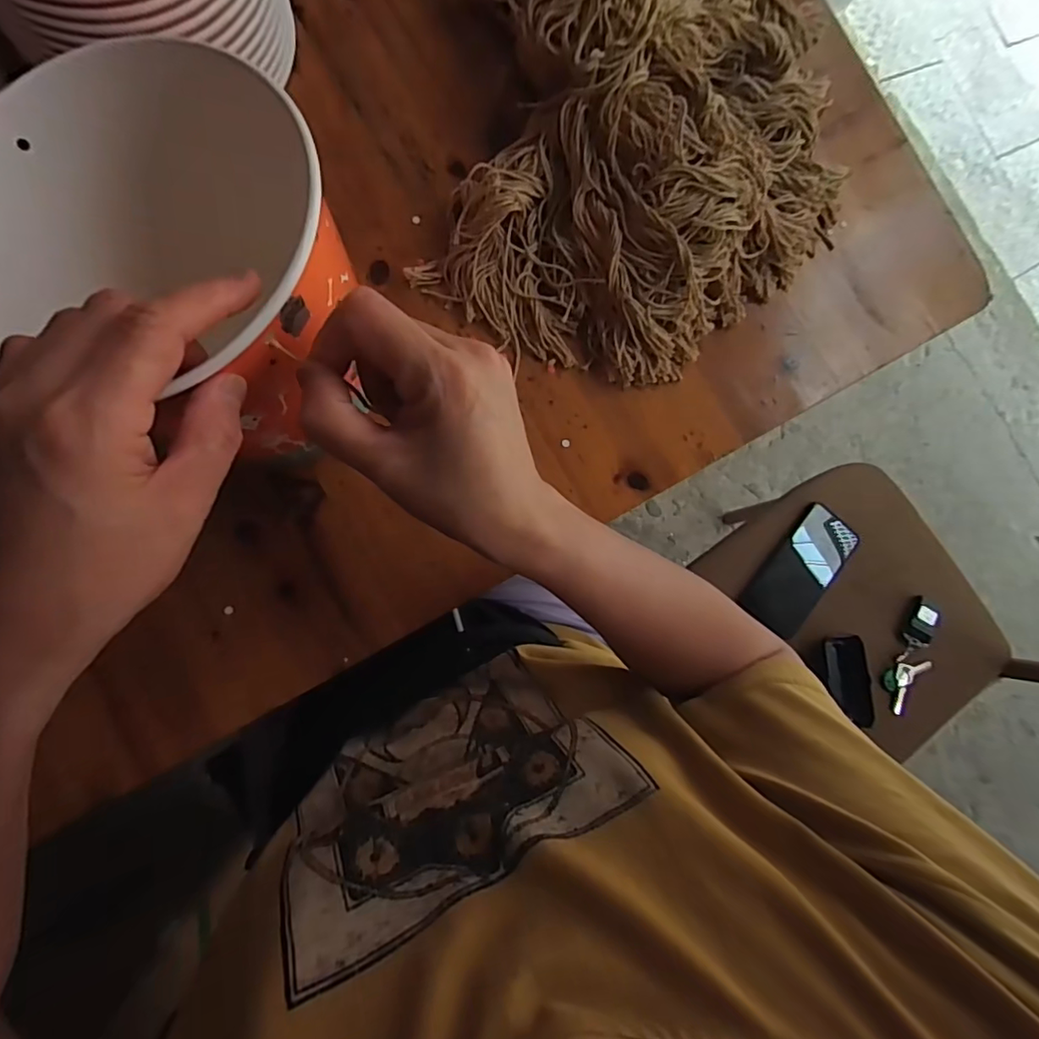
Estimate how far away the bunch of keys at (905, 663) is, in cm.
70.3
